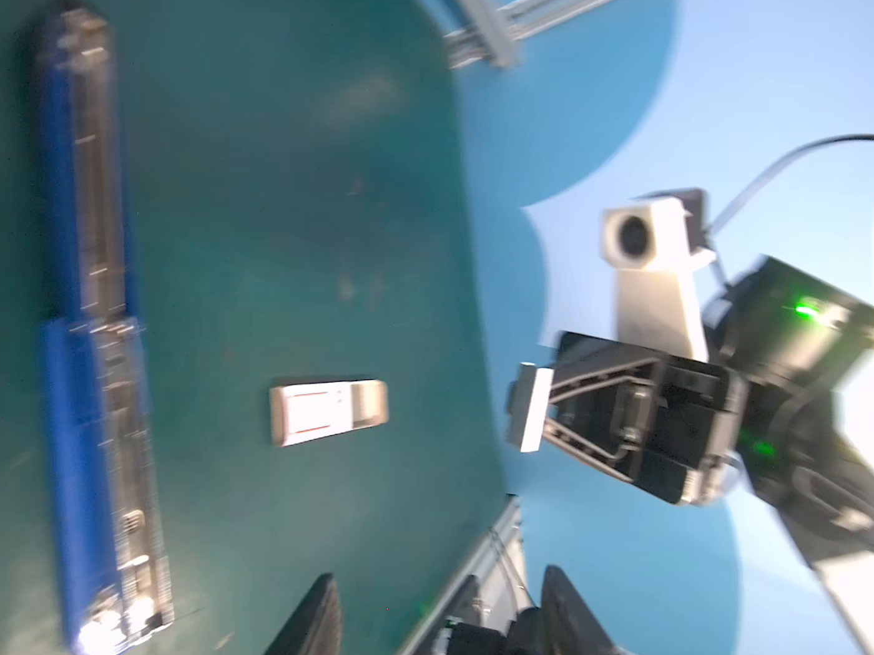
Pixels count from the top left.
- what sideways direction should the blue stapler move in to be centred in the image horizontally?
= right
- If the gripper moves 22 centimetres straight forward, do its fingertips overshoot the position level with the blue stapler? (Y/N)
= Y
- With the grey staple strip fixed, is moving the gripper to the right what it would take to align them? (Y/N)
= Y
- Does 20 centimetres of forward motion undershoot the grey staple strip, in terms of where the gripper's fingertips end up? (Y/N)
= N
